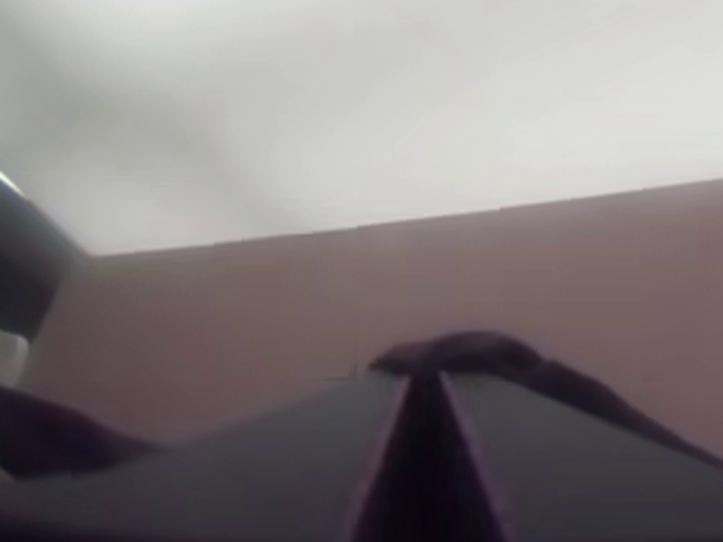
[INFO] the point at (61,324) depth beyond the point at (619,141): 287 millimetres
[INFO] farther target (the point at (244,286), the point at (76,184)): The point at (76,184)
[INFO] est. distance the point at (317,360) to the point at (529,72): 264 millimetres
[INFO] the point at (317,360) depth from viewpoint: 530 millimetres
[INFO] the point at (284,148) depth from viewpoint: 770 millimetres
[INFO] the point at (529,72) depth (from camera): 553 millimetres
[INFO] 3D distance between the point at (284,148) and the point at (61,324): 352 millimetres
